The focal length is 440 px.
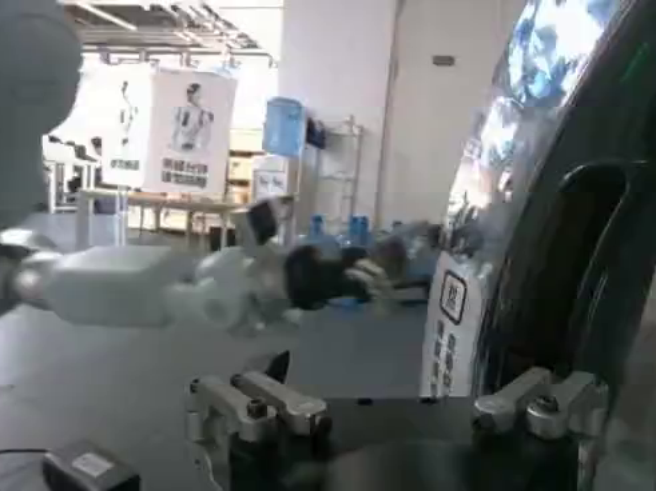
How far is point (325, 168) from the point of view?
3518 millimetres

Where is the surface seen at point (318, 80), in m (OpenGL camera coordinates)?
(-0.066, 1.297, -3.463)

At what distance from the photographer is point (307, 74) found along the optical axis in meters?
3.478

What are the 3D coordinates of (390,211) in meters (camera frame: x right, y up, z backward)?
(0.505, 0.270, -3.443)

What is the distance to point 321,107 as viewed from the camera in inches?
137.09

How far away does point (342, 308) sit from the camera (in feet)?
8.475

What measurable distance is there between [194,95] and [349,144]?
123.0cm

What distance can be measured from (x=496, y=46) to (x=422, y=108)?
686 mm

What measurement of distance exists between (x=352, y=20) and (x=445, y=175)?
4.561 feet

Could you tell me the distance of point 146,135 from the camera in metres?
3.449

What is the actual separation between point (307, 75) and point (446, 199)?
146.8 centimetres

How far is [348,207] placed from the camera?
3.501 m

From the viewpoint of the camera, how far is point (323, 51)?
343.0 centimetres

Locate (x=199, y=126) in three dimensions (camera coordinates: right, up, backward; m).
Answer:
(-0.979, 0.920, -3.462)

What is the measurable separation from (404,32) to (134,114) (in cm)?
215.3

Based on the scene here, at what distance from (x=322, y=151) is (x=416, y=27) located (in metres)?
1.175

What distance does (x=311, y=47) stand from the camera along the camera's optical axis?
3.449 meters

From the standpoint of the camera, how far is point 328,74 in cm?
344.1
